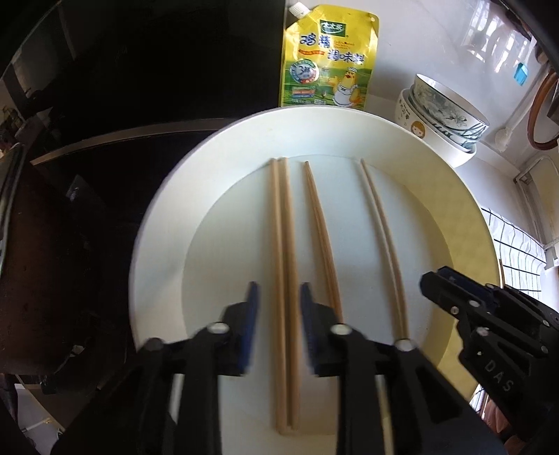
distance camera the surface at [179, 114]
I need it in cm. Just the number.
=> 23.6
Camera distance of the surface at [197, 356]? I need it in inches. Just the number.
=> 2.4
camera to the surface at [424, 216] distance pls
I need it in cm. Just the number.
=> 19.2
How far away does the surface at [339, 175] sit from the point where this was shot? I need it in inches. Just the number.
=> 7.8
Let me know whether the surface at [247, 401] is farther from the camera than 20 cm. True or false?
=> false
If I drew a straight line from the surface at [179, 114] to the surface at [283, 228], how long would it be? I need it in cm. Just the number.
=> 22.1
